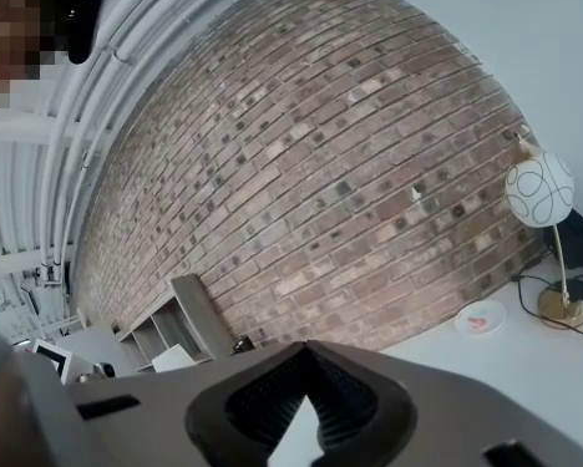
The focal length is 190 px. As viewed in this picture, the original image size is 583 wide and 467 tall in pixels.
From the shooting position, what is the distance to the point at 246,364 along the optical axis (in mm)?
74

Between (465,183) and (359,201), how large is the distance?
32.9 cm

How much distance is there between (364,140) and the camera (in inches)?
20.27

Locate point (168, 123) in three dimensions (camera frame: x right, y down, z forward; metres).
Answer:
(-0.617, -0.556, 0.806)

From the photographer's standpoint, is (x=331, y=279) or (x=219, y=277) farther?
(x=219, y=277)

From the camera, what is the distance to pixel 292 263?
24.06 inches

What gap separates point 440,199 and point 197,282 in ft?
3.08

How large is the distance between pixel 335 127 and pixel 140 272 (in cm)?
123.9

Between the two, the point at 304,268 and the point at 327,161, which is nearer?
the point at 327,161

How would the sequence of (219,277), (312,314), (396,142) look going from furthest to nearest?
(219,277), (312,314), (396,142)

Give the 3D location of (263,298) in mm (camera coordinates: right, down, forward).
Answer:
(-104, 234, 657)

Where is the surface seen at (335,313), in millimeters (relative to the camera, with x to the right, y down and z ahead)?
(143, 259, 568)

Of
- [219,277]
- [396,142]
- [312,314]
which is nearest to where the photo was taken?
[396,142]

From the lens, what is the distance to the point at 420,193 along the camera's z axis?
1.537 ft

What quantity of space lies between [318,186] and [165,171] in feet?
2.47

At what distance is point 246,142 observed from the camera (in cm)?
65.1

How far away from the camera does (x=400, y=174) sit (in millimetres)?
486

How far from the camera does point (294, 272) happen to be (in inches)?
24.01

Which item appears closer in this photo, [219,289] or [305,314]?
[305,314]

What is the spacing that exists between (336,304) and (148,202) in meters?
1.03

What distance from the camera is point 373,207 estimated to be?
1.698 feet

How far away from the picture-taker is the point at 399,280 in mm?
498

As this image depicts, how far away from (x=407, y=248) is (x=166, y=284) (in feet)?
3.52
